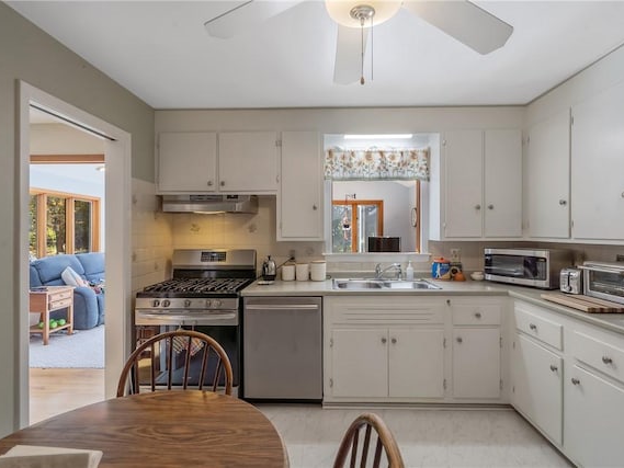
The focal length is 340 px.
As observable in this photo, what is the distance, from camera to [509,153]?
9.23 feet

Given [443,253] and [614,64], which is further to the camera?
[443,253]

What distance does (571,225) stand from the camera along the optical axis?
2.26 m

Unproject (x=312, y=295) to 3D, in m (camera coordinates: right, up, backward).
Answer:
(0.00, -0.46, -2.57)

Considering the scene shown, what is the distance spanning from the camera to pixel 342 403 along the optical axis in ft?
8.43

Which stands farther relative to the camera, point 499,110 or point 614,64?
point 499,110

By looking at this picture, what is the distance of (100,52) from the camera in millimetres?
2069

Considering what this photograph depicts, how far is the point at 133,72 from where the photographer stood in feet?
7.68

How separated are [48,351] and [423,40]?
481 cm

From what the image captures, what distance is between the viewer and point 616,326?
1532mm

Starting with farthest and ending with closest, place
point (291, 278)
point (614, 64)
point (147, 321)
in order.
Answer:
point (291, 278), point (147, 321), point (614, 64)

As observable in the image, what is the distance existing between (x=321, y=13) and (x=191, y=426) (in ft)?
5.98

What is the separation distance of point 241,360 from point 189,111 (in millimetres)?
2143

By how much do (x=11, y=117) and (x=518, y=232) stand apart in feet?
11.1

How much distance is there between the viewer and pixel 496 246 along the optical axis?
309cm

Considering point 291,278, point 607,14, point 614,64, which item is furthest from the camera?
point 291,278

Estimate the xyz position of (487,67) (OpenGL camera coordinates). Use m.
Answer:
(1.14, 1.08, -2.19)

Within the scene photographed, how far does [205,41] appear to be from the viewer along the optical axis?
1.93m

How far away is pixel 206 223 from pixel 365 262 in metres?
1.55

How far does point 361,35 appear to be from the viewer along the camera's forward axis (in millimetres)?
1418

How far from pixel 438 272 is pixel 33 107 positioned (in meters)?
3.03

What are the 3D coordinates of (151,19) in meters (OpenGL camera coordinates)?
(-0.80, 1.08, -1.74)
